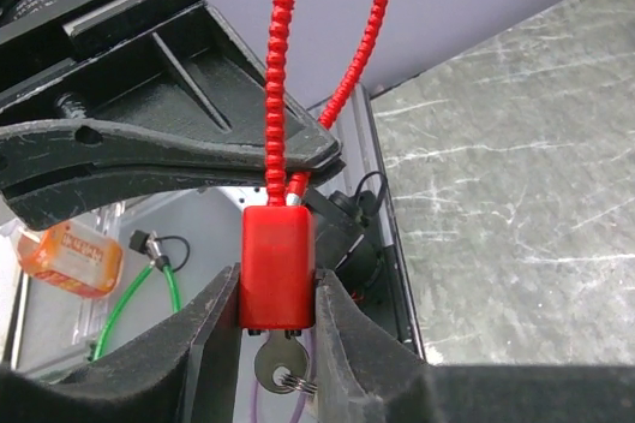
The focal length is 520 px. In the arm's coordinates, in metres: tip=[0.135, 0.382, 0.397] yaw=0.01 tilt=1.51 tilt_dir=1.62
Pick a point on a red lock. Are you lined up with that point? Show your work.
Red lock: at (276, 262)
Going straight down, the gripper lands at: (278, 278)
Gap right in the picture ≈ 0.009 m
Gap up in the picture ≈ -0.004 m
Picture right, in the arm's axes = (cos(yaw), sin(yaw)) = (cos(0.01), sin(0.01)) = (1.000, 0.010)
Picture up, in the arm's axes = (-sin(yaw), cos(yaw)) = (-0.010, 1.000)
Move = gap right × picture right + gap up × picture up = 0.009 × (1.000, 0.010) + (-0.004) × (-0.010, 1.000) = (0.009, -0.004) m
Target = tip + move = (0.135, 0.382) + (0.009, -0.004) = (0.144, 0.378) m
Distance to move = √(0.009² + (-0.004)²) = 0.010 m
Lined up (within 0.02 m)? 0.010 < 0.02, so yes
